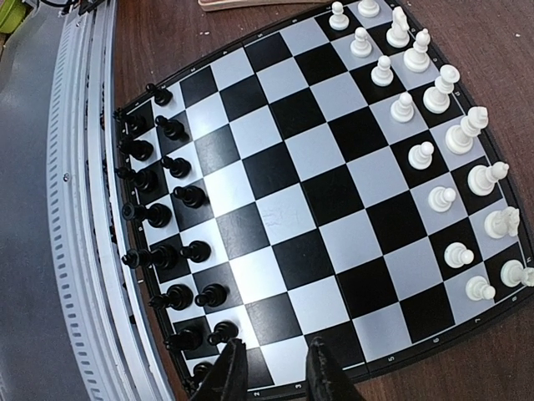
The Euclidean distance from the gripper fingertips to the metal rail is 271 mm.
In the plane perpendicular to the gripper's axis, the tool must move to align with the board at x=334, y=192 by 38 mm right and 19 mm up.
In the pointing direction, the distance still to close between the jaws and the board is 101 mm.
